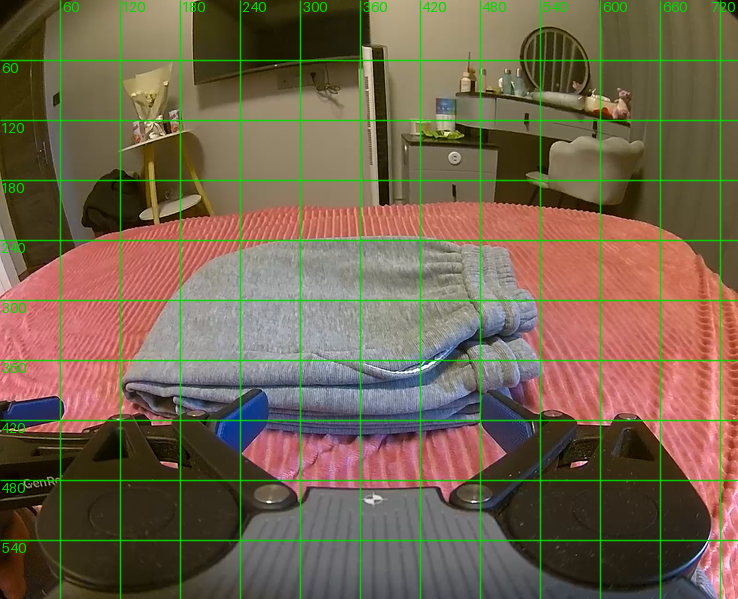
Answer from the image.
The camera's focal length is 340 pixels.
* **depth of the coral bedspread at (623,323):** 289 millimetres
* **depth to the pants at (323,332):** 246 millimetres
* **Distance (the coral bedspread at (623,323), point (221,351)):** 374 millimetres
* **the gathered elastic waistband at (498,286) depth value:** 237 millimetres
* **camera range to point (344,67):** 1516 millimetres
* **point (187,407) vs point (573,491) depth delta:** 169 millimetres
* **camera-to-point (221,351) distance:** 232 millimetres
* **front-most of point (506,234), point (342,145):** point (506,234)
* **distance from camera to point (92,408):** 230 millimetres
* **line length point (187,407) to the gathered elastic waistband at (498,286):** 244 millimetres
